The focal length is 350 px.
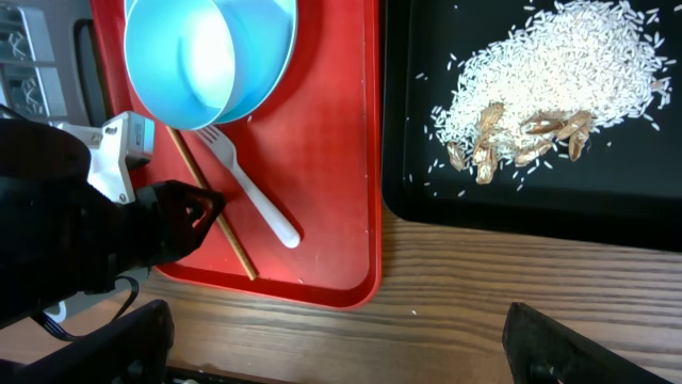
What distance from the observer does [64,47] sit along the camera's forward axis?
1.133 ft

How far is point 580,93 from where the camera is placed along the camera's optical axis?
238 mm

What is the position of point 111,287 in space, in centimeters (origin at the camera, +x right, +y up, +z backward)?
(-16.5, -7.0, -25.0)

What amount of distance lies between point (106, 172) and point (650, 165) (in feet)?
1.331

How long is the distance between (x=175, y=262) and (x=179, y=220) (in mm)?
178

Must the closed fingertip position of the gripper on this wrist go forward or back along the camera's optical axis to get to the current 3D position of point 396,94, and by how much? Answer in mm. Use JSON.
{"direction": "forward", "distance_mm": 179}

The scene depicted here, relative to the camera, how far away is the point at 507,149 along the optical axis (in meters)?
0.263

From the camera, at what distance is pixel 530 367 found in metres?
0.083

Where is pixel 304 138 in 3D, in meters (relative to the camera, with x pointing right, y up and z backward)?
(-0.031, 0.050, -0.325)

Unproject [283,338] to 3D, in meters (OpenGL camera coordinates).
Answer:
(-0.062, -0.171, -0.400)

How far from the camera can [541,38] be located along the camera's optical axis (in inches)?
9.43

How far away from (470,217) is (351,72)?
0.513 ft

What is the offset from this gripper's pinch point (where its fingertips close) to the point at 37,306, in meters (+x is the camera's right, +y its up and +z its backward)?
(-0.179, -0.034, -0.110)

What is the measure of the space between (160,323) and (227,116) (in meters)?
0.254

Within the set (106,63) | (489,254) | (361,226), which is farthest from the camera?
(106,63)

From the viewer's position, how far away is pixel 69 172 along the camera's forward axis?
192 millimetres

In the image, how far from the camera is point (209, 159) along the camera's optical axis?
0.369 meters

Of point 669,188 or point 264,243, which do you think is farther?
point 264,243

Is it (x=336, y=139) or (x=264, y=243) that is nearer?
(x=336, y=139)

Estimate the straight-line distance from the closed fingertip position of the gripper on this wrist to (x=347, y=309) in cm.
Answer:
25.9

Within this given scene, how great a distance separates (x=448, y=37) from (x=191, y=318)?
1.426ft

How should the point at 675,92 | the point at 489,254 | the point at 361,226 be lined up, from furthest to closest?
1. the point at 361,226
2. the point at 489,254
3. the point at 675,92

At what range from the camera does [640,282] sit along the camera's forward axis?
0.859 ft

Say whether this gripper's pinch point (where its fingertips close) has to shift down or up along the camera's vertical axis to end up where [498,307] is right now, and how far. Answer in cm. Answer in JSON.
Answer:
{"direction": "down", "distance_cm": 6.8}

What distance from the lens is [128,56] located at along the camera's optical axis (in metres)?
0.309

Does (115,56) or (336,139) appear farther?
(115,56)

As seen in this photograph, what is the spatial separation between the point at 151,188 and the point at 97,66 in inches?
8.05
